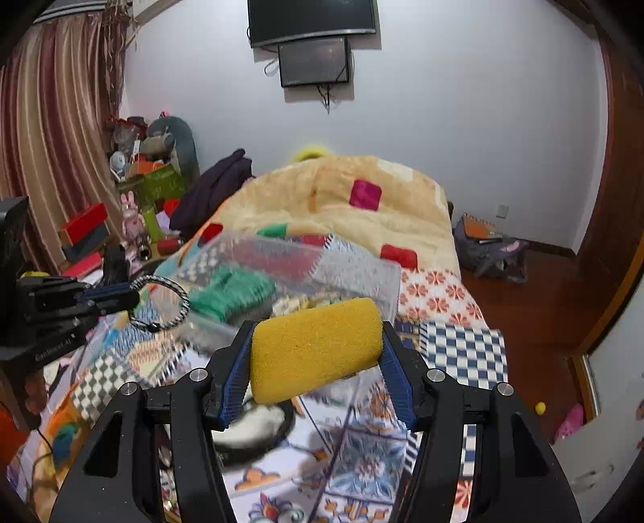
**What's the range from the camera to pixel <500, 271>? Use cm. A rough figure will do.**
109 centimetres

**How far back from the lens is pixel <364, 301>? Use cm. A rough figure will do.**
12 centimetres

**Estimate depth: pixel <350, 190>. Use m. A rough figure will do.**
0.68 metres

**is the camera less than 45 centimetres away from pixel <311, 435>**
yep

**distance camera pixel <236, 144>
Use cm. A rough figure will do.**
150 centimetres

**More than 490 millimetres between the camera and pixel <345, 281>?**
nope

